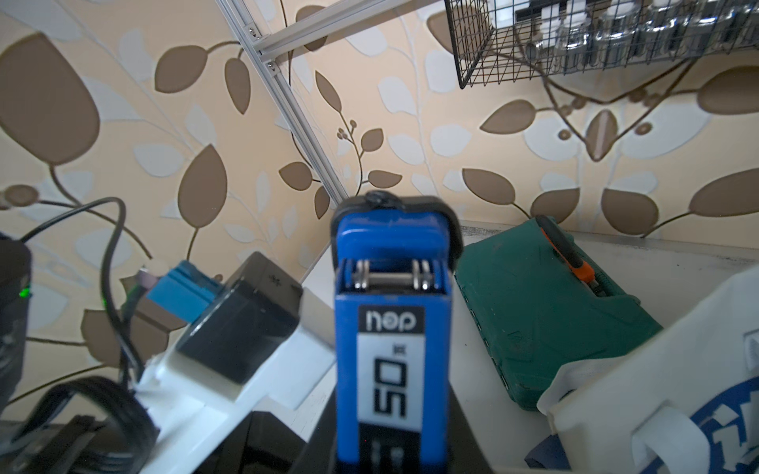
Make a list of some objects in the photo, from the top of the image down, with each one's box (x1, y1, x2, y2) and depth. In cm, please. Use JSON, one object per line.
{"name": "clear glass bottle", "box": [553, 0, 592, 74], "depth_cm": 21.3}
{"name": "clear glass bottle", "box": [632, 0, 689, 61], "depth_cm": 18.4}
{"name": "clear glass bottle", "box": [596, 2, 640, 68], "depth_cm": 19.6}
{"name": "clear glass bottle", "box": [525, 4, 561, 62], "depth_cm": 22.6}
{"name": "orange black screwdriver", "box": [535, 215, 606, 296], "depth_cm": 37.6}
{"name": "green plastic case", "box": [455, 219, 662, 410], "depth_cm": 35.8}
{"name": "black power adapter", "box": [176, 252, 303, 384], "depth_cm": 10.0}
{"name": "blue connector", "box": [146, 260, 223, 324], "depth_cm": 9.5}
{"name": "white power strip", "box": [136, 289, 335, 474], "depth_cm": 11.2}

